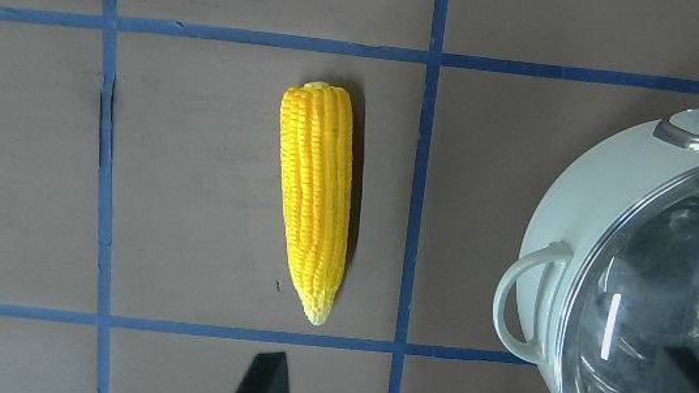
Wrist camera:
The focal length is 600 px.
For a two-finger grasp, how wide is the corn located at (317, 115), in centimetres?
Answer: 4.6cm
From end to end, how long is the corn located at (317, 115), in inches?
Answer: 7.3in
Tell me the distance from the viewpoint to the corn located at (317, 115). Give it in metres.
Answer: 0.415m
